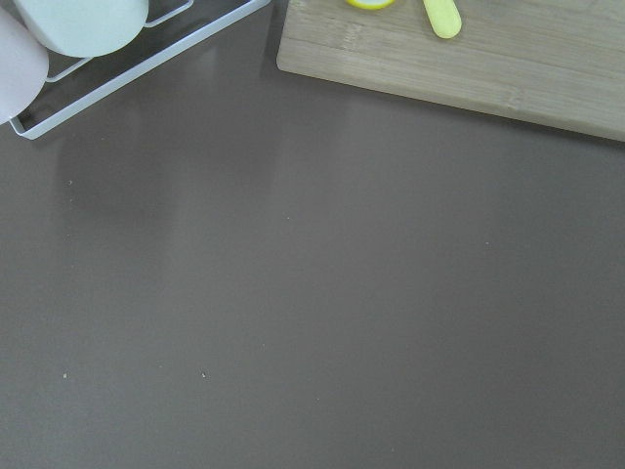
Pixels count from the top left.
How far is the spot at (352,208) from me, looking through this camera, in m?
The spot at (352,208) has a depth from the camera of 0.362 m.
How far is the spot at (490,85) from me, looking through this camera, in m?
The spot at (490,85) has a depth from the camera of 0.352 m.
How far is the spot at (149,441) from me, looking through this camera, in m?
The spot at (149,441) has a depth from the camera of 0.357 m.
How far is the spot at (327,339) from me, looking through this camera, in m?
The spot at (327,339) has a depth from the camera of 0.360 m.
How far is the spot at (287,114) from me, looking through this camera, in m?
The spot at (287,114) has a depth from the camera of 0.364 m.
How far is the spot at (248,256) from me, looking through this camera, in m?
The spot at (248,256) has a depth from the camera of 0.361 m.
